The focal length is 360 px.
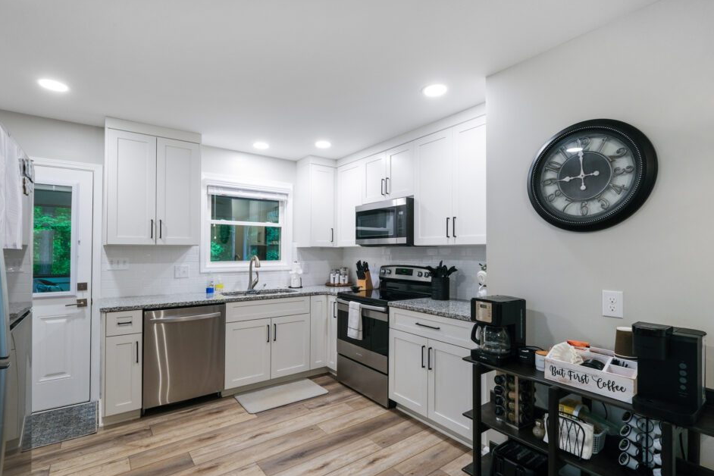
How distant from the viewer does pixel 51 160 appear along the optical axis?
3.10 meters

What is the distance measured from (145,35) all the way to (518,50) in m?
2.04

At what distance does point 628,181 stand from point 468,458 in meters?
1.92

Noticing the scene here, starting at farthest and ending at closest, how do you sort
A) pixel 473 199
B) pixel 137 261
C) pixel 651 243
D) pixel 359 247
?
pixel 359 247, pixel 137 261, pixel 473 199, pixel 651 243

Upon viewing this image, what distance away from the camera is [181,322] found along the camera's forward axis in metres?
3.06

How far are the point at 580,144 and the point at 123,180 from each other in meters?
3.44

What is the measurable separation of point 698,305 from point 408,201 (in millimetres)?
2116

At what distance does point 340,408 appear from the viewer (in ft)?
10.3

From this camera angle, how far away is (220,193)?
13.1 feet

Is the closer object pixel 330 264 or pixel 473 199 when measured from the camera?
pixel 473 199

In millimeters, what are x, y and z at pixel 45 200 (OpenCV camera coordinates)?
(-2660, -317, 3063)

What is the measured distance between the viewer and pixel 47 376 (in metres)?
3.00

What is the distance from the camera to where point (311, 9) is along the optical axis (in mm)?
1745

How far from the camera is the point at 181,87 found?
254 cm

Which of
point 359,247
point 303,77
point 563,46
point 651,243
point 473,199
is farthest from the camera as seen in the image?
point 359,247

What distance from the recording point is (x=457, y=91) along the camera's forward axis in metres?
2.62

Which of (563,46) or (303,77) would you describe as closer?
(563,46)

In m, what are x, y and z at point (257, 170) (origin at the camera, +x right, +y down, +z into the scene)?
(-1.17, -0.78, 4.27)

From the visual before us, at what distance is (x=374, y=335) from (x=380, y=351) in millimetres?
143

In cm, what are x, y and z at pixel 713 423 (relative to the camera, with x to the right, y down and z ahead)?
(126, 66, 130)

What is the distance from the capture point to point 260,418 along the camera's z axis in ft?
9.66

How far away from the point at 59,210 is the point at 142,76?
162 centimetres

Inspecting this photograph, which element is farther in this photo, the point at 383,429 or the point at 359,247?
the point at 359,247
